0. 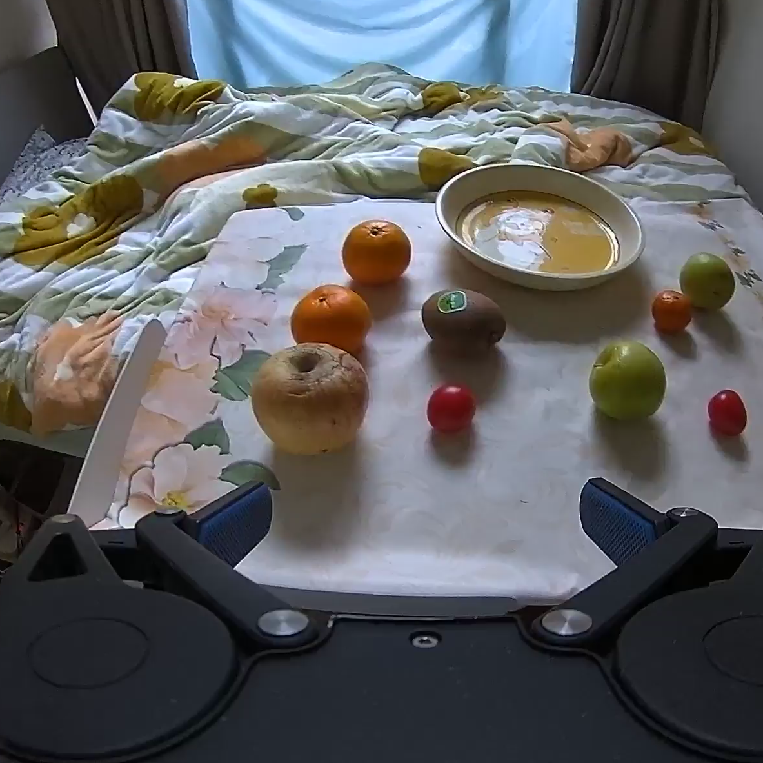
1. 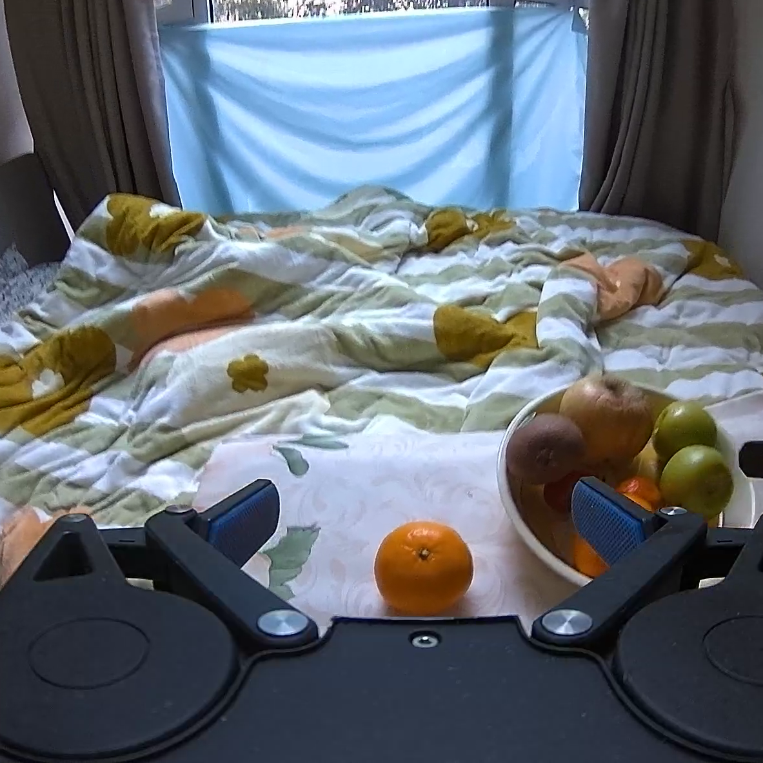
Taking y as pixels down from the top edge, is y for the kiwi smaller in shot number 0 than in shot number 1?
yes
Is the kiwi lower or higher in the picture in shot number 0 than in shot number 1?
higher
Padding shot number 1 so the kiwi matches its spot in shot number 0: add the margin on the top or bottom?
bottom
